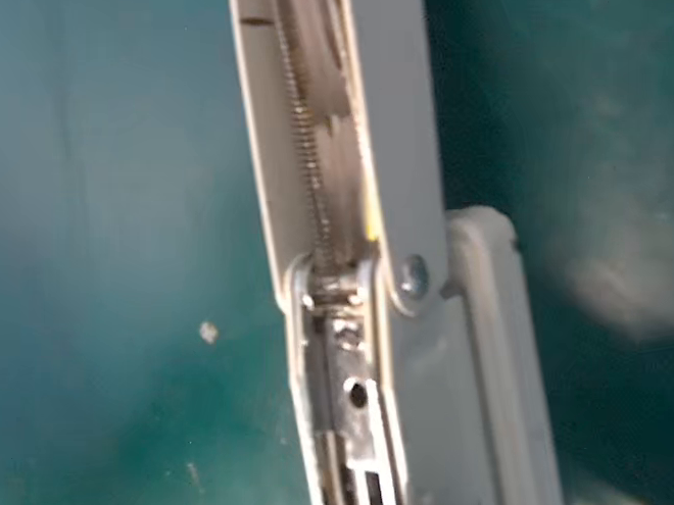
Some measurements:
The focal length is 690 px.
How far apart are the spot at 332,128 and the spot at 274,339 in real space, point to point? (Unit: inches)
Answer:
2.4 inches
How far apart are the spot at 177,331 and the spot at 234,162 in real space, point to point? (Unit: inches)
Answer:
1.9 inches
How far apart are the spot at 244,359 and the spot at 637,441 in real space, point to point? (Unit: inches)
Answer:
3.6 inches
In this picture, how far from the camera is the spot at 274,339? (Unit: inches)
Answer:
6.1 inches
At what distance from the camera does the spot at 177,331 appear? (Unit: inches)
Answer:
7.1 inches
